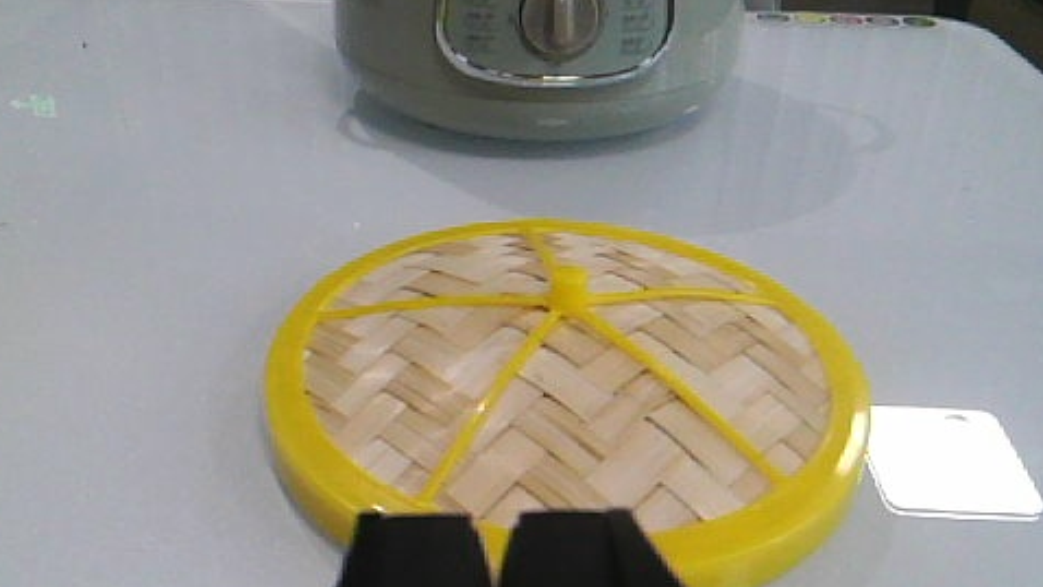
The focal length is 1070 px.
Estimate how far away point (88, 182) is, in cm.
56.0
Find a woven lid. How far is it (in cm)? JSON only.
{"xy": [494, 372], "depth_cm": 36.4}
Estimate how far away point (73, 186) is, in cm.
55.6
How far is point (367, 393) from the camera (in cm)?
36.7
